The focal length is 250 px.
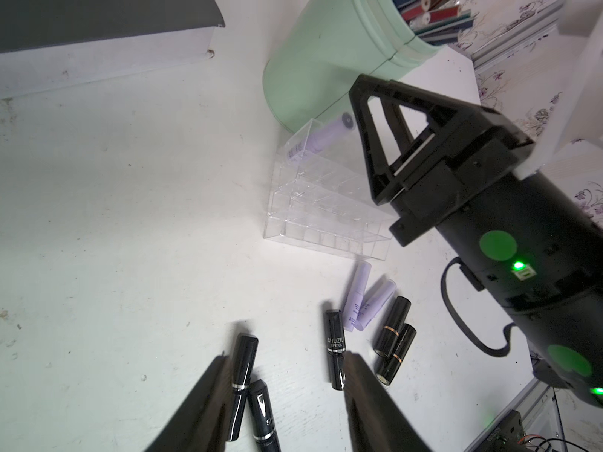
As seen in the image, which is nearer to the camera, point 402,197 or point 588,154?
point 402,197

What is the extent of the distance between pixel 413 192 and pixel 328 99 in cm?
14.3

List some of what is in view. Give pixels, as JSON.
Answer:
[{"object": "clear organizer", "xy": [323, 219]}]

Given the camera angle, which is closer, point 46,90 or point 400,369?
point 46,90

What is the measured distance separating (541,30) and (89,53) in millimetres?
875

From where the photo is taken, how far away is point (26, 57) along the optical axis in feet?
0.492

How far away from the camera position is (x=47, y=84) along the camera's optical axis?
0.572ft

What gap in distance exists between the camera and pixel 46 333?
16.4 cm

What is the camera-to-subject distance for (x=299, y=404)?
0.262m

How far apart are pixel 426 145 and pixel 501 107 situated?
2.494ft

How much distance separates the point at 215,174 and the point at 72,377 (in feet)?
0.585

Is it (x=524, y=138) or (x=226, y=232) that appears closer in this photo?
(x=524, y=138)

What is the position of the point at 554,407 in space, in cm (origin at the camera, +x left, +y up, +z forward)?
(-58.4, -39.5, 62.2)

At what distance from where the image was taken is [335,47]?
0.660ft

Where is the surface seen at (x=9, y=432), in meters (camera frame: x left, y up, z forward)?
(0.181, -0.120, 0.150)

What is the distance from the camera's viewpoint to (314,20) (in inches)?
8.23

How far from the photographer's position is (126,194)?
0.199 m

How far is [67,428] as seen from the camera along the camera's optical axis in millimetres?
164
